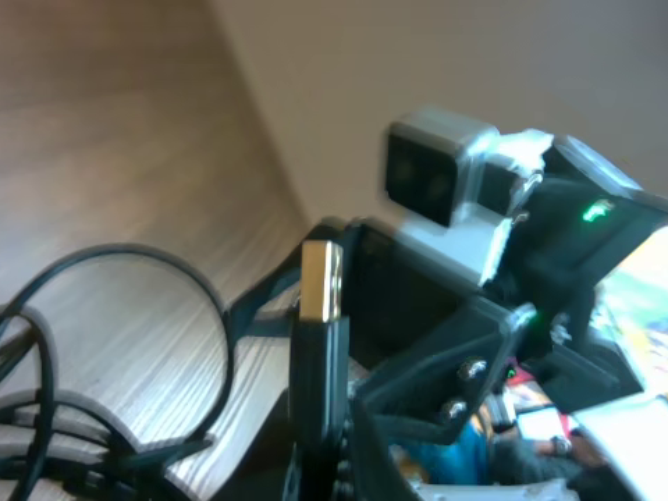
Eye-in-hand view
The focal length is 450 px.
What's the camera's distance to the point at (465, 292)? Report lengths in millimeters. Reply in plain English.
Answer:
From where the picture was taken, the point at (465, 292) is about 200 millimeters away.
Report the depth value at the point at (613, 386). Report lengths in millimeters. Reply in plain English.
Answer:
Looking through the camera, the point at (613, 386) is about 278 millimeters away.
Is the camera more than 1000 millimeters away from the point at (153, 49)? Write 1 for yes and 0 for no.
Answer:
0
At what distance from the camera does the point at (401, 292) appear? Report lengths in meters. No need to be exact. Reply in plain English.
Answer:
The camera is separated from the point at (401, 292) by 0.22 meters.
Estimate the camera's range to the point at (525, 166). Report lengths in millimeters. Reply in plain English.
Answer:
The distance from the camera to the point at (525, 166) is 200 millimeters.
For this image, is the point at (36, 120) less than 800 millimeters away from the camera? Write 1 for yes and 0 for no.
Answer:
1
